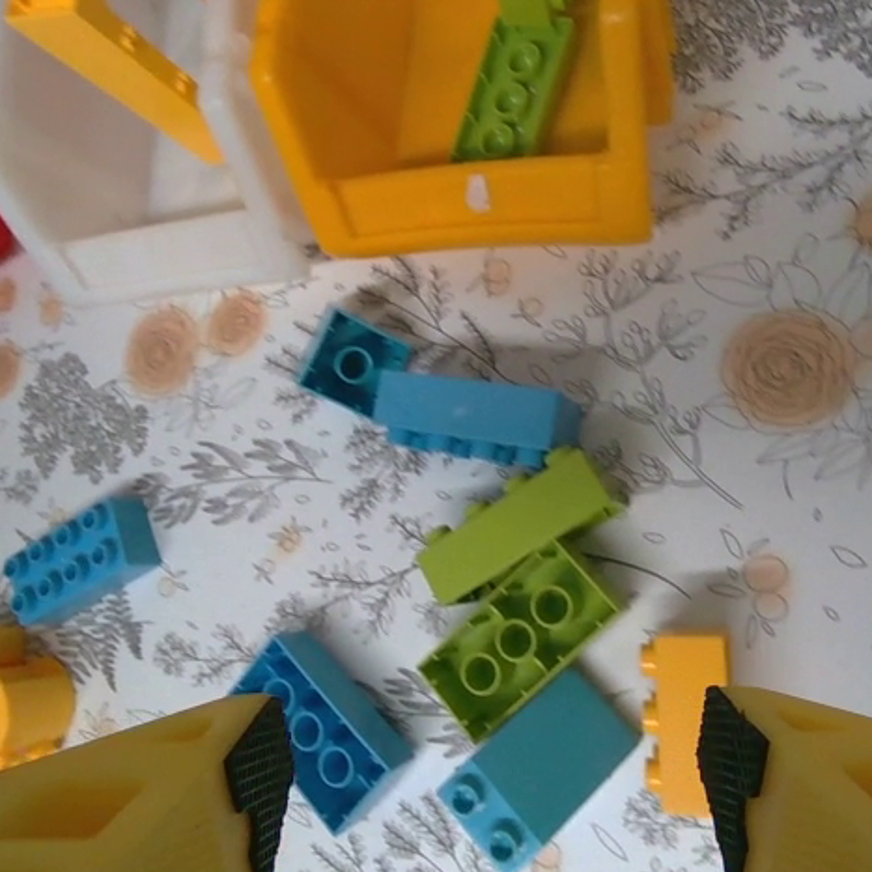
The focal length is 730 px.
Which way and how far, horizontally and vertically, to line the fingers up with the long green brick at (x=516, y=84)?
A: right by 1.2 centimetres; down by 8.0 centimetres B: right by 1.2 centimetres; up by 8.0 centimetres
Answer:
B
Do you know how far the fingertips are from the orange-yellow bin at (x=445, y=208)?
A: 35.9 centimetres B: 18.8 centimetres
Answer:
B
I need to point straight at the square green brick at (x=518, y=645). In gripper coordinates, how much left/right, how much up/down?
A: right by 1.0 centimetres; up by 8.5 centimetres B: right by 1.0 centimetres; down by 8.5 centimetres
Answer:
B
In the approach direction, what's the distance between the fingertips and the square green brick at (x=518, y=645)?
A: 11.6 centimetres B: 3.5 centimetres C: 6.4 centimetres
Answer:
A
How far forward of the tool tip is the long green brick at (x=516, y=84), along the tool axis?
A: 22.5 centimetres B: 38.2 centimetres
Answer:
A
